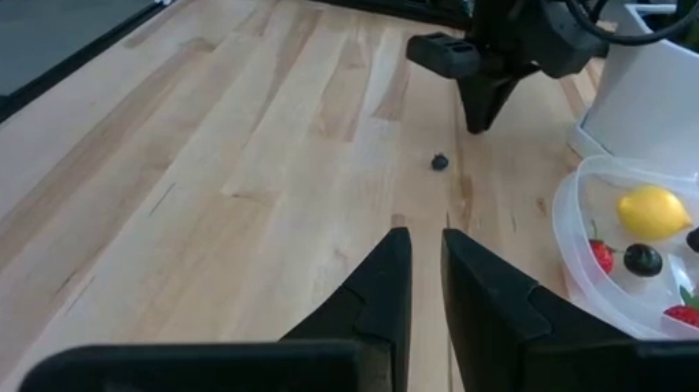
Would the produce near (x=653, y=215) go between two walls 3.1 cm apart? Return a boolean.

False

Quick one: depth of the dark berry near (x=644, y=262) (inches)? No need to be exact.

Looks like 13 in.

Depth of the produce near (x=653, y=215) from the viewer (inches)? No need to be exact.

14 in, roughly.

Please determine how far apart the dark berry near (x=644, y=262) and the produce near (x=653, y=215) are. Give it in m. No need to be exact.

Roughly 0.05 m.

